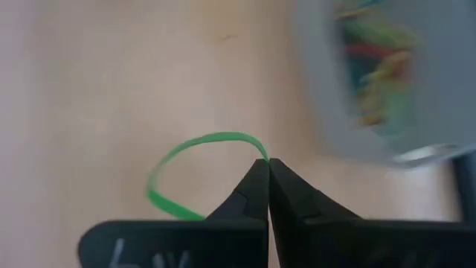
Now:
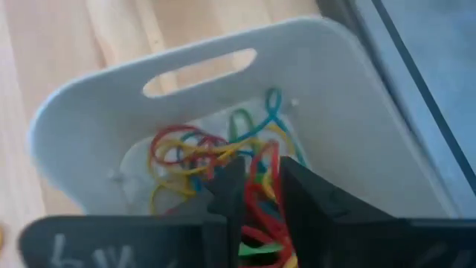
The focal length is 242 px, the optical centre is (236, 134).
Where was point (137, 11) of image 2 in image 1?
out of view
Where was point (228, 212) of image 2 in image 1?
on the gripper
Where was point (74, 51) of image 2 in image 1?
out of view
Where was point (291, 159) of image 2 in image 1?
on the gripper
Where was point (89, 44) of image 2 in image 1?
out of view
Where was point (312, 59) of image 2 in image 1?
out of view
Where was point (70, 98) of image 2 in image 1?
out of view
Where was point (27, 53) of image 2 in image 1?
out of view
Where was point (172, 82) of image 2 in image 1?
out of view
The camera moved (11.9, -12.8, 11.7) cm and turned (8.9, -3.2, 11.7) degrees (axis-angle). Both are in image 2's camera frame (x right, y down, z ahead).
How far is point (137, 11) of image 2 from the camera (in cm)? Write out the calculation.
Same point in image 1: out of view, so can't triangulate
Depth ≈ 19.3 cm
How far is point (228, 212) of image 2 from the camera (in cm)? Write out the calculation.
Same point in image 1: it moves with the camera, so can't triangulate
Depth ≈ 6.3 cm
